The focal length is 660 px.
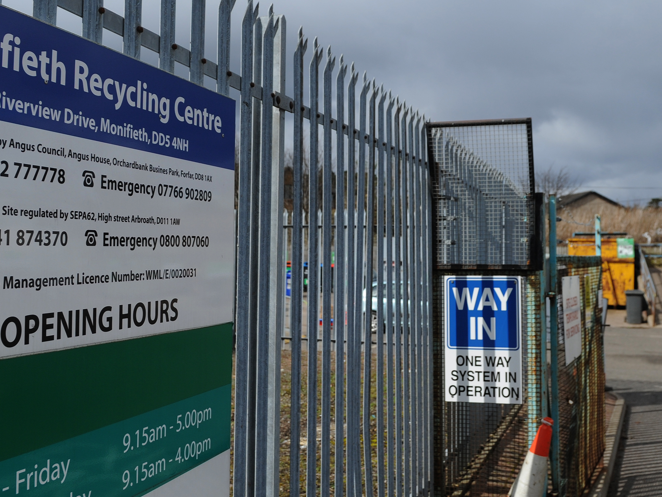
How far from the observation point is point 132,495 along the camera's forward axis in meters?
1.90

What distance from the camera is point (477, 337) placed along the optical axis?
178 inches

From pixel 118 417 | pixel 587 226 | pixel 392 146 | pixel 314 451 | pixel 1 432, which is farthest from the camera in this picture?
pixel 587 226

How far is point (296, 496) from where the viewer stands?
2.82 meters

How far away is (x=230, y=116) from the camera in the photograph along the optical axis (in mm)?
2274

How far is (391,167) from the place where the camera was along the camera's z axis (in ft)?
12.9

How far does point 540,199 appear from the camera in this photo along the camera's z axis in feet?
14.7

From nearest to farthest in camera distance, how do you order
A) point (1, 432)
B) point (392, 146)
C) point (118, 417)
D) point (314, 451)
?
point (1, 432) → point (118, 417) → point (314, 451) → point (392, 146)

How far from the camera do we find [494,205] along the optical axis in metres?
4.70

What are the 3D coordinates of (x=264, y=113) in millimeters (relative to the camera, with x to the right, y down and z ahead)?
(-254, -523, 2550)

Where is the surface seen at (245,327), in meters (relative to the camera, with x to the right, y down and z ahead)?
(-0.31, 0.29, 2.42)

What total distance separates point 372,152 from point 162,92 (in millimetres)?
1818

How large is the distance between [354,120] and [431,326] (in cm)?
193

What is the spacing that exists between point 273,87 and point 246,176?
479 mm

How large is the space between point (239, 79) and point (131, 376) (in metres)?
1.11

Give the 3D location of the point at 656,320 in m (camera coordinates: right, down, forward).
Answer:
(9.72, 2.14, 19.33)

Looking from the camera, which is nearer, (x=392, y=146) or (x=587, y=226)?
(x=392, y=146)

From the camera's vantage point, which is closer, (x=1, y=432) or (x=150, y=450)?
(x=1, y=432)

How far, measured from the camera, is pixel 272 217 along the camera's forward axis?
2.58m

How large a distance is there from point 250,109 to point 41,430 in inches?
51.9

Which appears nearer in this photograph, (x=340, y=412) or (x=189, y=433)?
(x=189, y=433)

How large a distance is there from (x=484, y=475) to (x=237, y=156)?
3.72 metres

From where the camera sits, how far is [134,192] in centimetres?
185
